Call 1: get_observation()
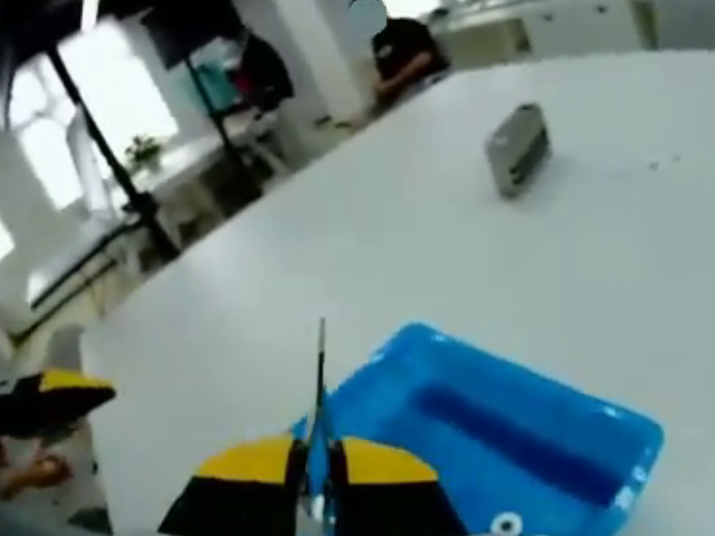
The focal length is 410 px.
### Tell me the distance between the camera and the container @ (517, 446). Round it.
0.2 m

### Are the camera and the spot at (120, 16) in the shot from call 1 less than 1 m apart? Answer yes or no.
no

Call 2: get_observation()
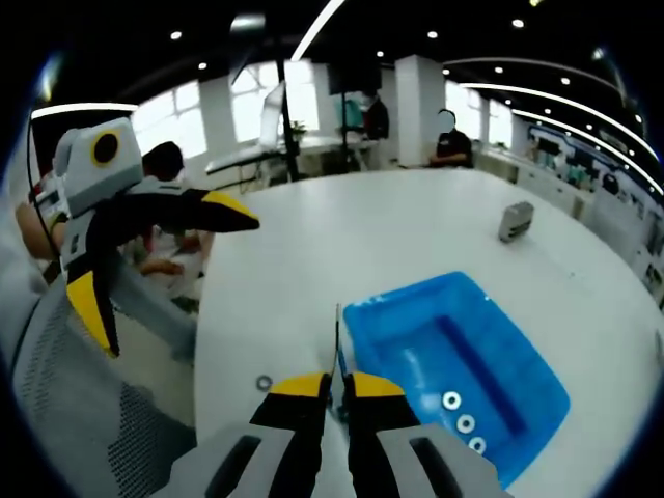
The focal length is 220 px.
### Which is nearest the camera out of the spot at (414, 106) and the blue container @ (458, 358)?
the blue container @ (458, 358)

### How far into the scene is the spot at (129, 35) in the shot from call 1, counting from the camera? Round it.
3.2 m

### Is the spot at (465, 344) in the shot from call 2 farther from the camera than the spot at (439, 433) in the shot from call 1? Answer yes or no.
no

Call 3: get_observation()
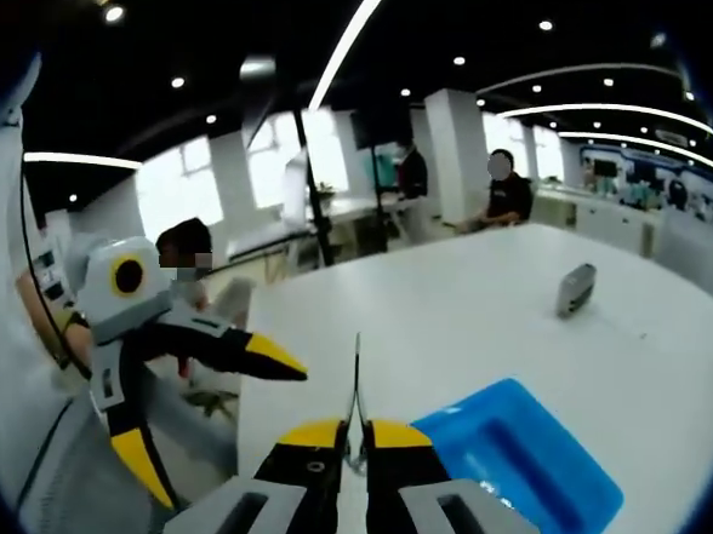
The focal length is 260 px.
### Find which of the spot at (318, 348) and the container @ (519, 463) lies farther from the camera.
the spot at (318, 348)

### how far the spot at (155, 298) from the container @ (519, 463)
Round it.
0.3 m

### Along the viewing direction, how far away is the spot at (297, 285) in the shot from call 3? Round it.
0.6 m

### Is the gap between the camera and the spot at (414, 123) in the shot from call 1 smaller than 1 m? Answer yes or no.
yes

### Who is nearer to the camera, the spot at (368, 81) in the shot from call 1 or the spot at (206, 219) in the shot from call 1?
the spot at (206, 219) in the shot from call 1

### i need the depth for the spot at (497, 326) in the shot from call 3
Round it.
0.3 m

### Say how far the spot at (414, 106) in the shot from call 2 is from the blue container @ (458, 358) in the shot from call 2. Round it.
4.0 m

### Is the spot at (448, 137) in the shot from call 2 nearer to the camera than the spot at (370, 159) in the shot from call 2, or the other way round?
the spot at (448, 137) in the shot from call 2

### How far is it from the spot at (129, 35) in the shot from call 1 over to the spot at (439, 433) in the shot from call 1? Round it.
4.6 m

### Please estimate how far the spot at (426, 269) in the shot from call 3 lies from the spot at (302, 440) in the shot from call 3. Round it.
0.6 m

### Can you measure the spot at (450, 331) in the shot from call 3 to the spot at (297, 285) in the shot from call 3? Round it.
0.4 m

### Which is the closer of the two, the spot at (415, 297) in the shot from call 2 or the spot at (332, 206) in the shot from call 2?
the spot at (415, 297) in the shot from call 2

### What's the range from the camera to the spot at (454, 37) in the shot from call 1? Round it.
2.8 m

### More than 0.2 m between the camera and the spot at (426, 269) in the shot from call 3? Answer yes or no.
yes

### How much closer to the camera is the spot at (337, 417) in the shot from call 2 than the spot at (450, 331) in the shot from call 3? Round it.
0.2 m

